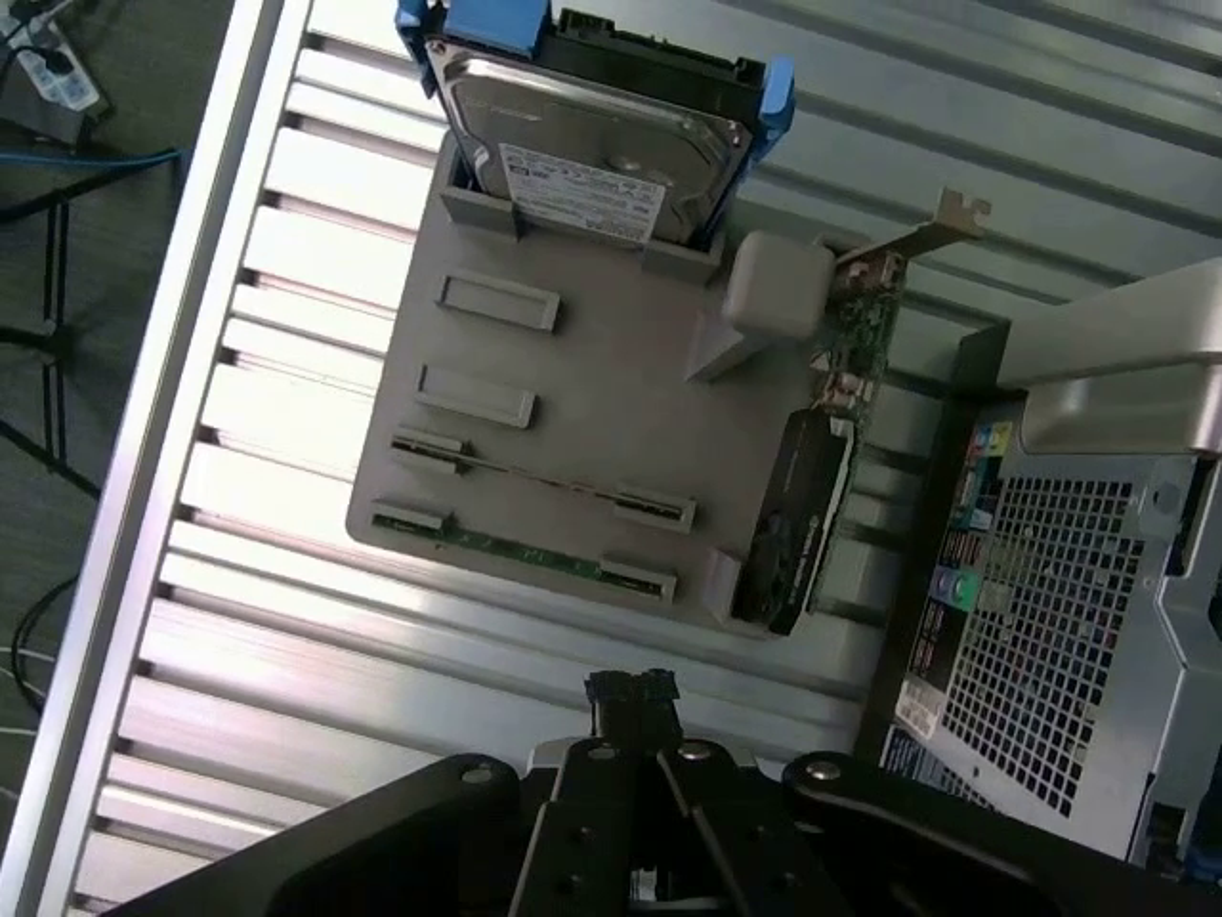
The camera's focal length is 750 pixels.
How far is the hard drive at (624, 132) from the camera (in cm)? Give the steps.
Actual span ≈ 10.8 cm
Endpoints: (424, 83), (750, 163)
Apparent span = √((750 − 424)² + (163 − 83)²) = 336 px
Distance from the camera = focal length × actual span ÷ apparent span = 750 × 10.8 ÷ 336 = 24.1 cm
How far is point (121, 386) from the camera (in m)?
1.176
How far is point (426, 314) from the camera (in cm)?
36.0
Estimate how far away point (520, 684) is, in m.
0.373
